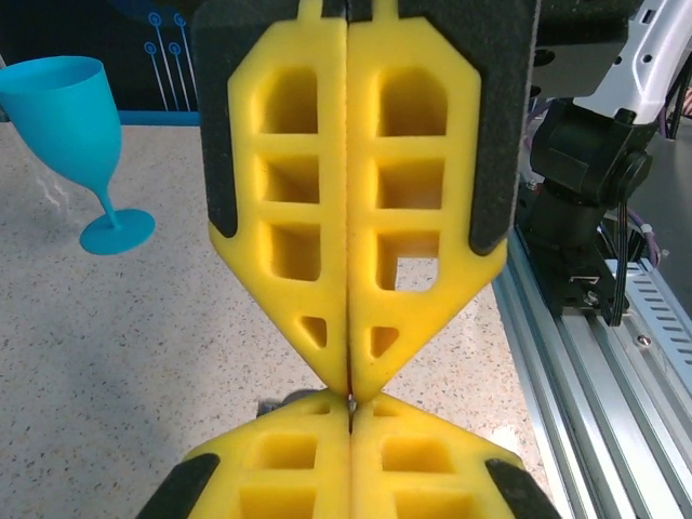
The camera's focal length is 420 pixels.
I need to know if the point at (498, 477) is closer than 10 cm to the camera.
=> yes
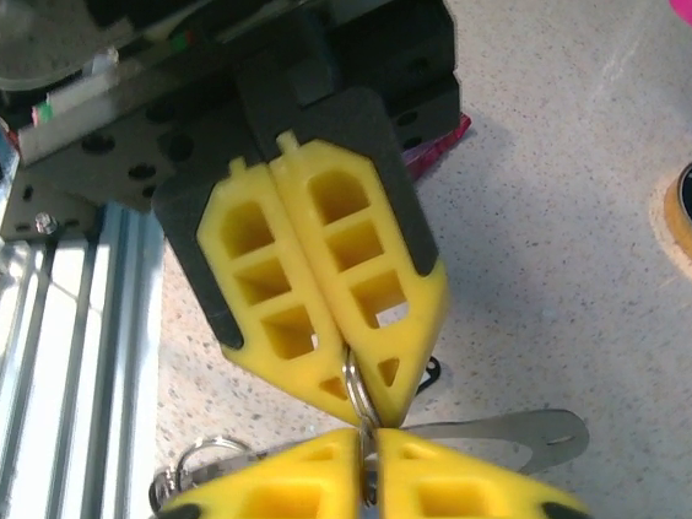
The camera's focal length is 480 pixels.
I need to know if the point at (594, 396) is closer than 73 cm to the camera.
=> yes
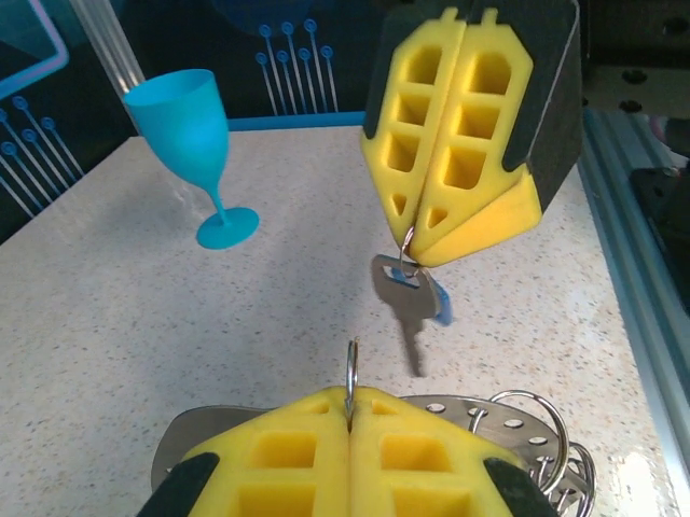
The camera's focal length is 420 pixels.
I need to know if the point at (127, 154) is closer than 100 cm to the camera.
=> yes
